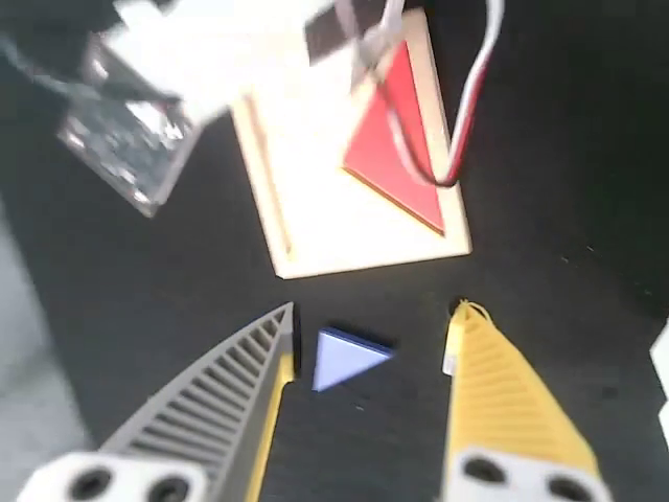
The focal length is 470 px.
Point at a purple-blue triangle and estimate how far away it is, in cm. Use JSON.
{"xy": [345, 355], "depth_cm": 31.4}
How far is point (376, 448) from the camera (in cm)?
33.4
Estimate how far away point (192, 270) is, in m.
0.36
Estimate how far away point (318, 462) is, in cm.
36.5
